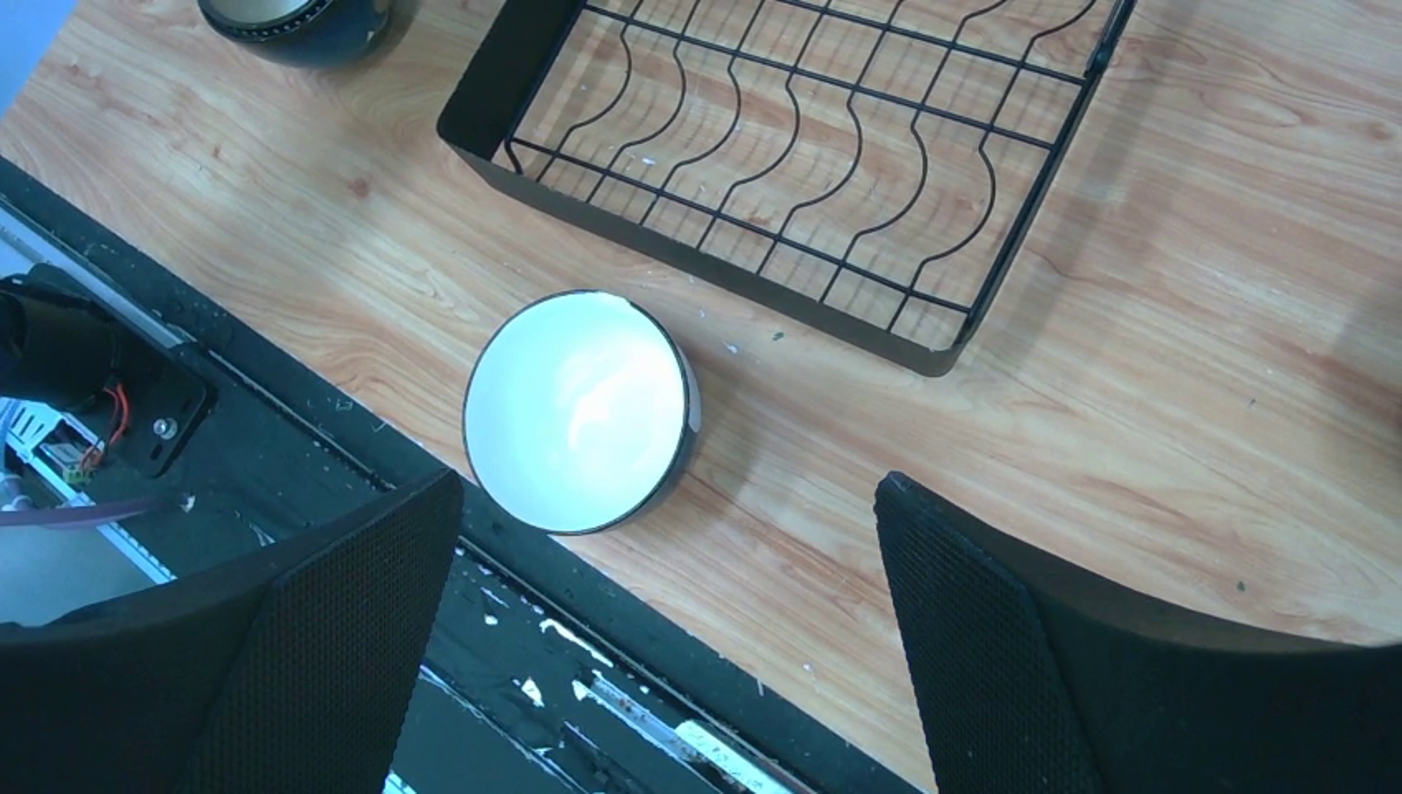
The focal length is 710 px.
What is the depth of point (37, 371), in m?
0.42
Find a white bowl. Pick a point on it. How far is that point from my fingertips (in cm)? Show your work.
Where the fingertips would meet: at (666, 486), depth ≈ 14.9 cm
White bowl: at (581, 412), depth ≈ 36.8 cm
Ahead = object depth − fingertip depth = 36.8 − 14.9 = 21.9 cm
Right of the fingertips ≈ -5.3 cm
Down from the fingertips ≈ -0.9 cm
Distance = √(ahead² + right² + down²) = √(21.9² + (-5.3)² + (-0.9)²) = 22.6 cm
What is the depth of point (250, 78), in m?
0.51
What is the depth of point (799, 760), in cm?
34.1
